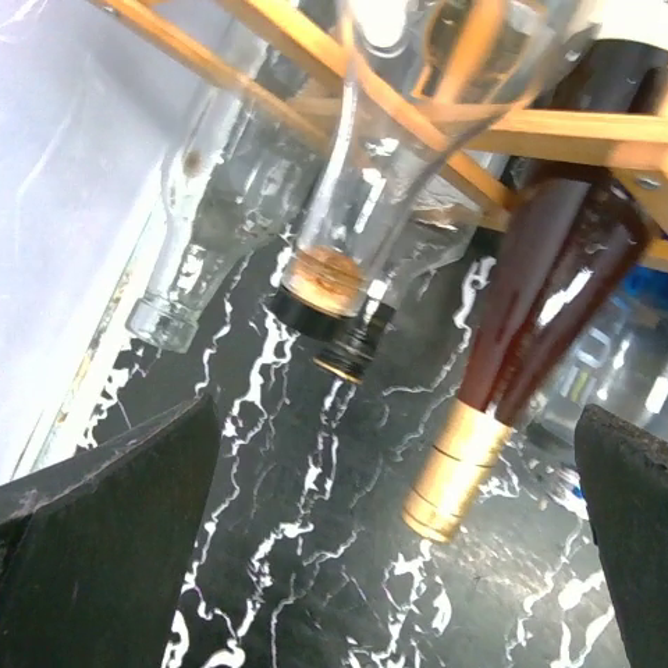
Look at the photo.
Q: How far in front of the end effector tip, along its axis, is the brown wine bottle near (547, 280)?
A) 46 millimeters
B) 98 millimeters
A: B
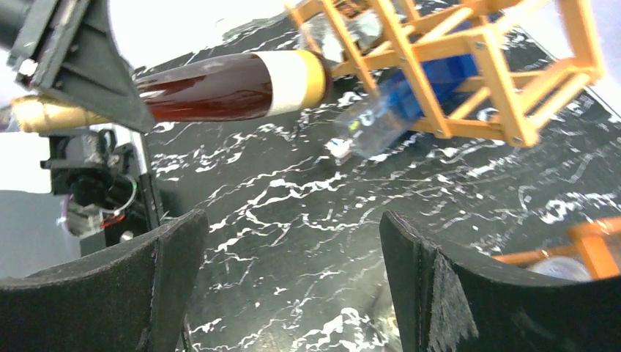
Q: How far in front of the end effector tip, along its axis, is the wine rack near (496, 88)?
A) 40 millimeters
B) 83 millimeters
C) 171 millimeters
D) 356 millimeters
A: C
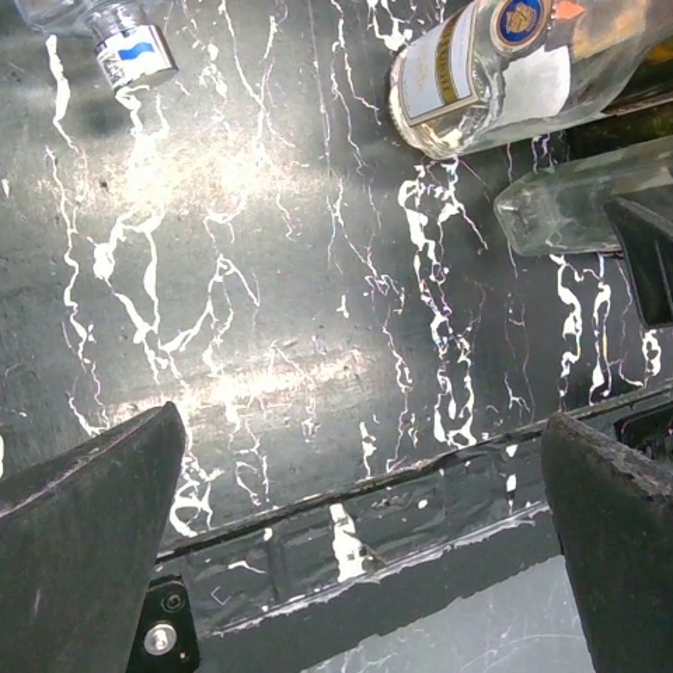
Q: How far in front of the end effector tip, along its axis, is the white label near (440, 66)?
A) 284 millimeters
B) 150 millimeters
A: A
